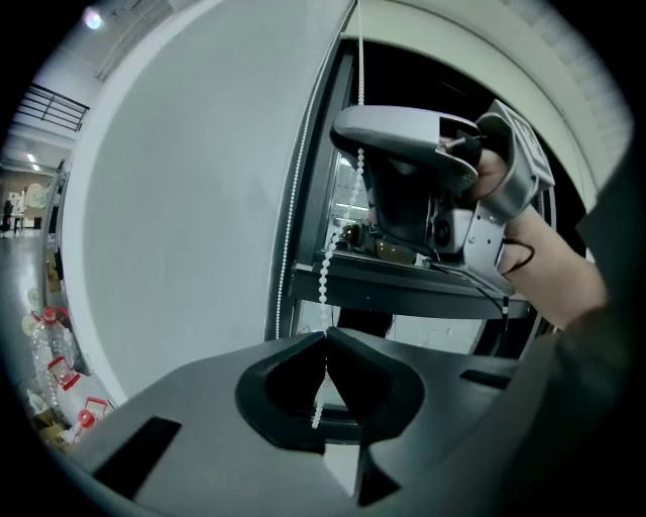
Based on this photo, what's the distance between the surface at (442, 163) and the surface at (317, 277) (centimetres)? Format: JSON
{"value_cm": 27.6}
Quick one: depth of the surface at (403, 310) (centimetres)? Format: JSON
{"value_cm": 31.9}
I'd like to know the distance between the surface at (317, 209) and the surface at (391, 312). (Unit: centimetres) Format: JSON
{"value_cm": 27.8}
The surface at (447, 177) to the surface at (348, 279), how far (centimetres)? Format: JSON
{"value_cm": 25.2}
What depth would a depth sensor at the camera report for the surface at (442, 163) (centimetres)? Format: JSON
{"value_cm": 7.6}
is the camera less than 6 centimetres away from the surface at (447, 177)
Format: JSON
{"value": false}
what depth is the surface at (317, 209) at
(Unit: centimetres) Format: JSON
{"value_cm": 29.2}
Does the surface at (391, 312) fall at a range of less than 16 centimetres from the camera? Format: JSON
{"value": false}
